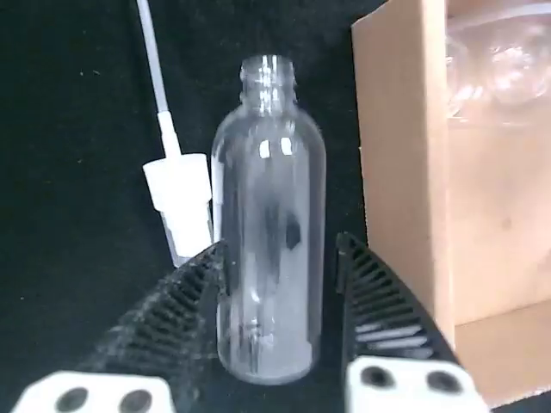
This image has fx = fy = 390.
[request] farther from camera: the surface at (474, 241) than the surface at (41, 157)?
[reply] Yep
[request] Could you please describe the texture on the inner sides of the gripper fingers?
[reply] They have a row of ribbed, slat-like ridges.
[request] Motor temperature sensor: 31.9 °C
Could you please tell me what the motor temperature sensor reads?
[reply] 31.9 °C
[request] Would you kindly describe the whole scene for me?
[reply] A transparent bottle without a cap lies on a black surface, with the dark fingers of a gripper on either side of it. To its left is a white spray top with a thin tube. To its right is an open cardboard box with clear, shiny items partly visible inside.
[request] how far the cardboard box at (401, 129) from the surface at (95, 243)
[reply] About 0.123m
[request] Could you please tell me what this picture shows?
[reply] A clear, empty-looking bottle lies between two black gripper fingers on a dark surface, with a white spray nozzle on its left and a cardboard box on its right.
